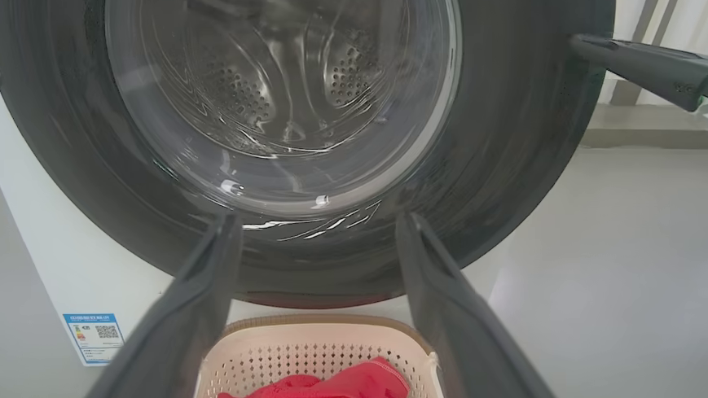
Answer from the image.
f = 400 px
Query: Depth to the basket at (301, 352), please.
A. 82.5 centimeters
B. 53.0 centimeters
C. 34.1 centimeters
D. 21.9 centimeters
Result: B
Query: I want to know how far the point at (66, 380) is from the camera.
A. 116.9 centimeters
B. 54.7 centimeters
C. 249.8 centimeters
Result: B
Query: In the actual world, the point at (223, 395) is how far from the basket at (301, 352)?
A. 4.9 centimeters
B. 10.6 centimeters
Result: B
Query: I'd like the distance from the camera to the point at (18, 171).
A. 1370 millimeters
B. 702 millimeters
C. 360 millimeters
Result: C
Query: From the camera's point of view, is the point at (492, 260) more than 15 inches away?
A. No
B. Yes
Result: B
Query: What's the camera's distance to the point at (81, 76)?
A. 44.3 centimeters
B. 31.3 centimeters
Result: B
